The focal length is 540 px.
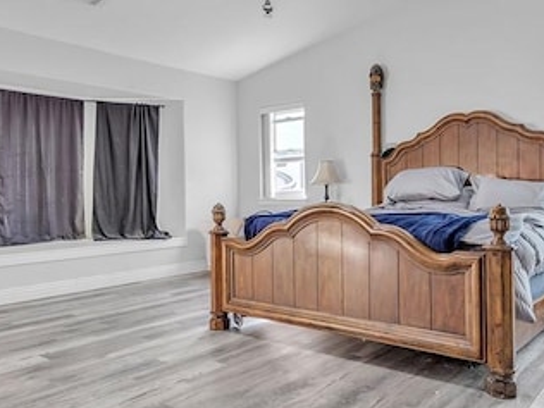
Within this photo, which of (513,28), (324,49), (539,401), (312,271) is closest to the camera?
(539,401)

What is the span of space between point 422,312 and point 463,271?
0.32 metres

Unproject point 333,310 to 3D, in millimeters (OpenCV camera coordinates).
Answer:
(363, 614, 3110)

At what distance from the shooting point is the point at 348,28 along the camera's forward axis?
5.54 metres

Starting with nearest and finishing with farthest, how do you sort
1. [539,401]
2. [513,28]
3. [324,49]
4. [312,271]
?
[539,401] → [312,271] → [513,28] → [324,49]

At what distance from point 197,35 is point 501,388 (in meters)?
4.17

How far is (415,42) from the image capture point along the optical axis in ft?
16.6

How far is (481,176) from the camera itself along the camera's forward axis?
4489 millimetres

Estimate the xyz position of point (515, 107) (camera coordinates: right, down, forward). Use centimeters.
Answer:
(211, -83, 444)

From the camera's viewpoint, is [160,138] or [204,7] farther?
[160,138]

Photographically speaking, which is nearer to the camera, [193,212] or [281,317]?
[281,317]

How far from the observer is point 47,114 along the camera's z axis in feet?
18.8

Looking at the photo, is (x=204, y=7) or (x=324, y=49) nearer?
(x=204, y=7)

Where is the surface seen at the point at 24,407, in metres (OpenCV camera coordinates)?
(-1.08, 0.90, 2.54)

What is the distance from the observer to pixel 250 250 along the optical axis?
3.60 meters

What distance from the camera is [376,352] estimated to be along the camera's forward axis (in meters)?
3.11

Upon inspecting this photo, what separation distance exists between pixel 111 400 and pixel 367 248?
1.46 meters

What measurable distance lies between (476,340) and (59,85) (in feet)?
14.4

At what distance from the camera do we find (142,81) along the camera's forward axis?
5692mm

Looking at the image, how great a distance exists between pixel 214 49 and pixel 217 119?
1065mm

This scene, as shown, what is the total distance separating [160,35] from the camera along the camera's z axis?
5.15 metres

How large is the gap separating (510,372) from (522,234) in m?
0.75

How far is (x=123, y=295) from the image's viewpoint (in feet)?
16.6
